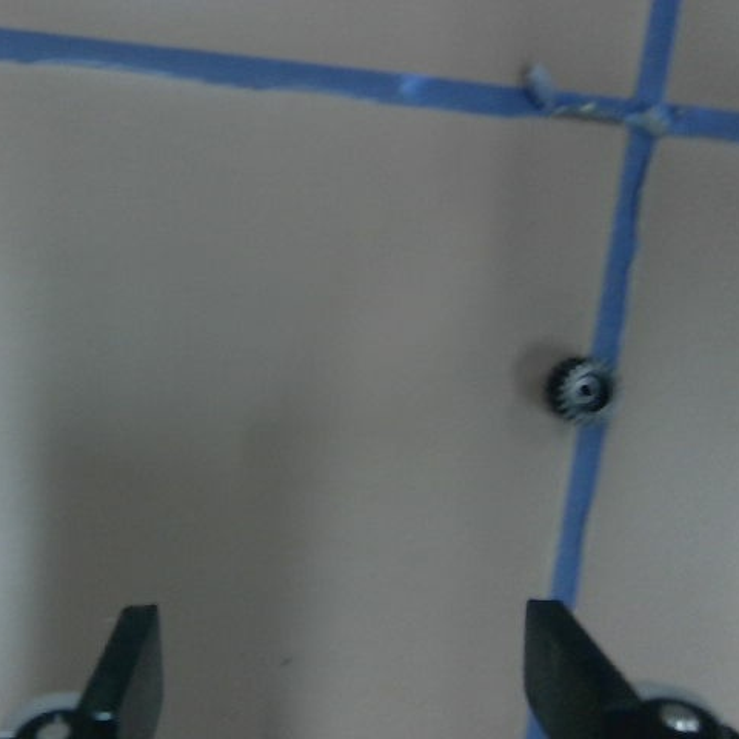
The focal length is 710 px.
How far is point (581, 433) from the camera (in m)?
0.248
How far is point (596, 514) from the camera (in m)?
0.251
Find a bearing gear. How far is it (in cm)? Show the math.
Position in the image: (581, 387)
Endpoints: (544, 388), (615, 388)
Size in pixels = 615 - 544 = 71 px
Physical size ≈ 2.4 cm
Depth = focal length × physical size / size in pixels = 710 × 2.4 / 71 = 24.0 cm
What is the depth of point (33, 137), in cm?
22.8
